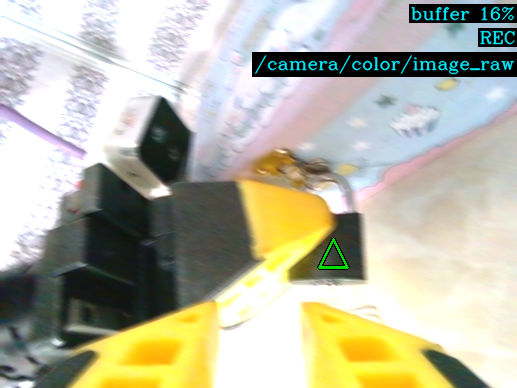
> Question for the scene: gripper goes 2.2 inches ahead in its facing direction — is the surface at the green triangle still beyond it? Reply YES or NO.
NO
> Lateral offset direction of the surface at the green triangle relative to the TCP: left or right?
right
